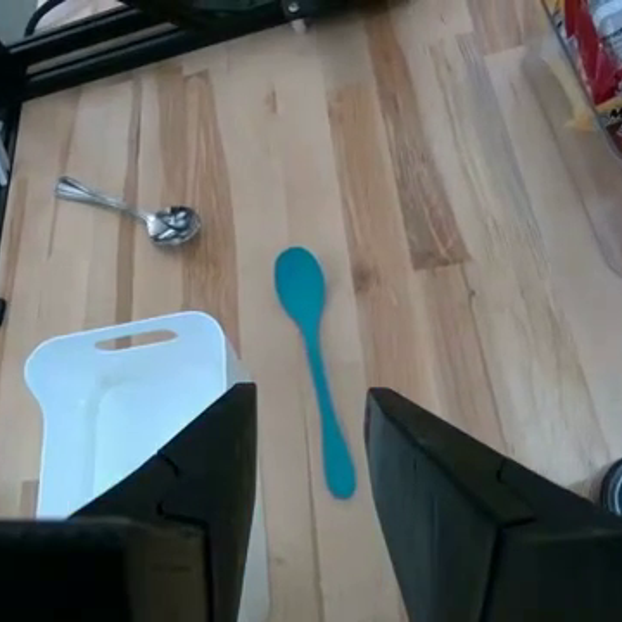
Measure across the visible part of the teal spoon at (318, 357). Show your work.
Real size ≈ 17.7 cm
Endpoints: (291, 247), (352, 492)
Size in the image = √((352 - 291)² + (492 - 247)²) = 252 px
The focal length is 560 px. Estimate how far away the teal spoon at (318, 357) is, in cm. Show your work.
Distance from the camera = focal length · real size / size in the image = 560 · 17.7 / 252 = 39.3 cm
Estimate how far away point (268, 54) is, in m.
0.531
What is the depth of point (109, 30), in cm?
58.9
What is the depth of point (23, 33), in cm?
67.2
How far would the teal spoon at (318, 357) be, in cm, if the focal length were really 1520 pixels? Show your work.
Distance from the camera = focal length · real size / size in the image = 1520 · 17.7 / 252 = 106.8 cm
